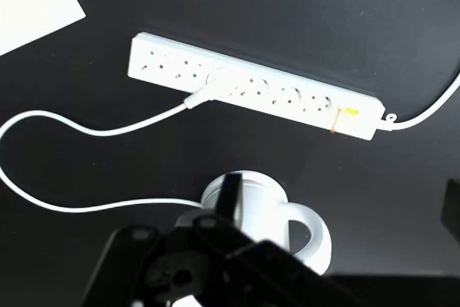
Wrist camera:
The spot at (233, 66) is 38 millimetres above the work surface.
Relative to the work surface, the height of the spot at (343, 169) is 0 millimetres.
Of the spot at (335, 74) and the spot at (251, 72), the spot at (251, 72) is higher.
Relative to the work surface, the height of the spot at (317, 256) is 156 millimetres.
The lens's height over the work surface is 488 millimetres.
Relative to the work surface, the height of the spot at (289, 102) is 25 millimetres.
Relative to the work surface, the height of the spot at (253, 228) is 127 millimetres.
